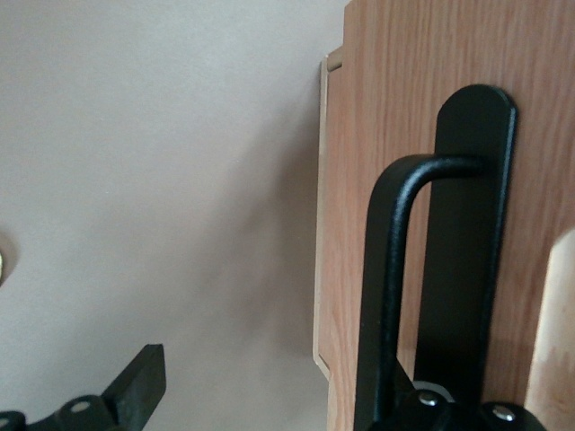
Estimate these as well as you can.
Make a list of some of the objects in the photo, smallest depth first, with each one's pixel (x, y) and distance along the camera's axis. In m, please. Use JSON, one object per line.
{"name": "black metal door handle", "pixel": [468, 170], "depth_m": 0.106}
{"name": "wooden cabinet door", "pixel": [402, 60], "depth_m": 0.154}

